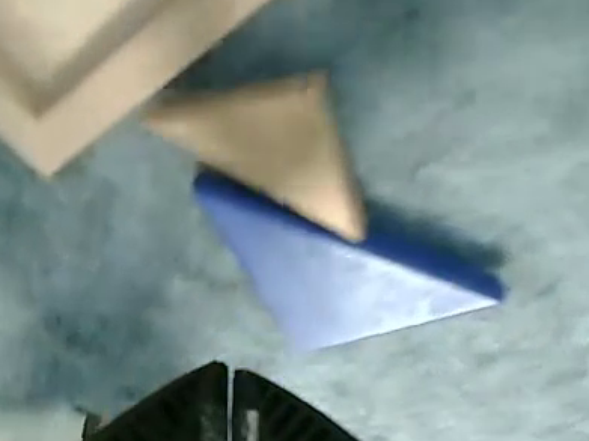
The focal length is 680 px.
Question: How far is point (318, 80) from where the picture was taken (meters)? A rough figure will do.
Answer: 0.12 m

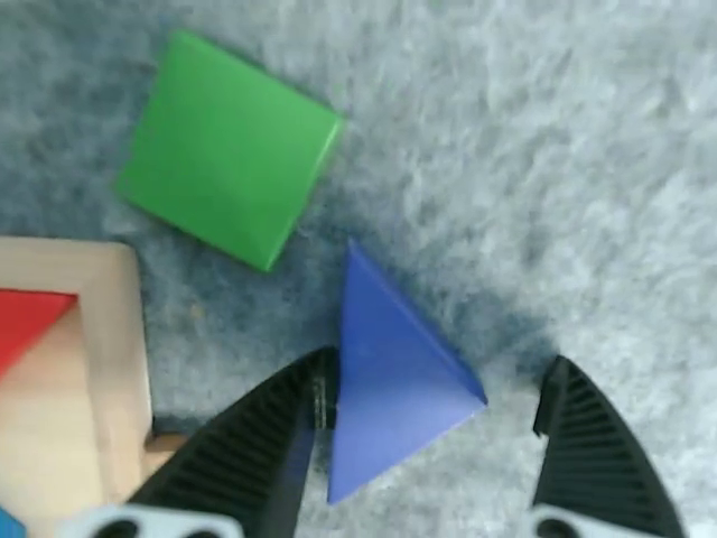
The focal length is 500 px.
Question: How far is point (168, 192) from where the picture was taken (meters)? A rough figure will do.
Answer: 0.10 m

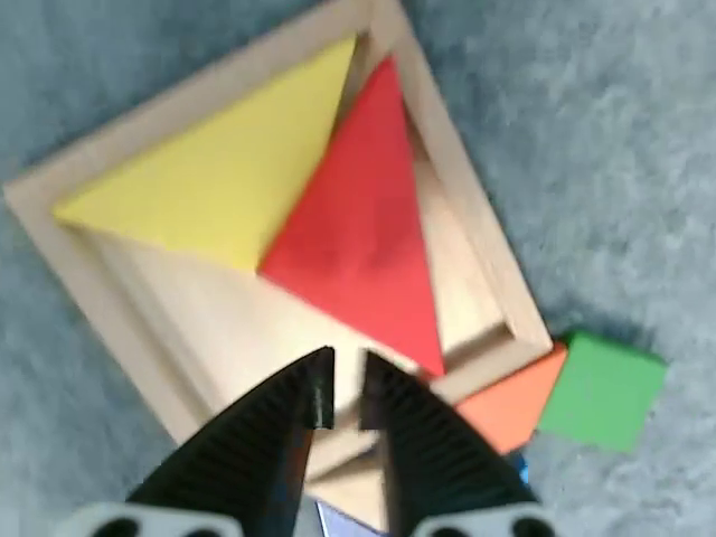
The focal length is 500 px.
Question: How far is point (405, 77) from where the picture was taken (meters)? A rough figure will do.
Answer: 0.14 m

